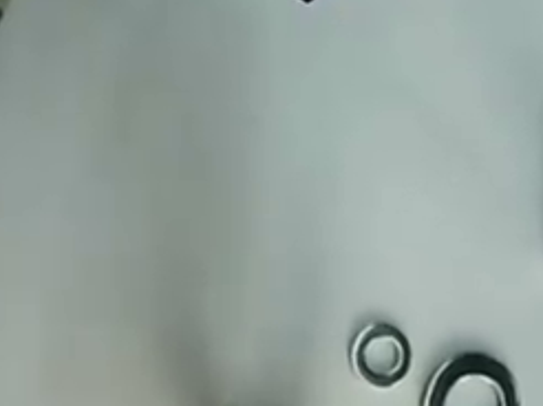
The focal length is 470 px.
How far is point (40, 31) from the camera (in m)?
0.17
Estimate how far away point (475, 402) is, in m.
0.13
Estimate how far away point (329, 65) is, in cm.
16.6
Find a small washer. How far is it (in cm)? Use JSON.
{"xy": [380, 354], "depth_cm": 13.3}
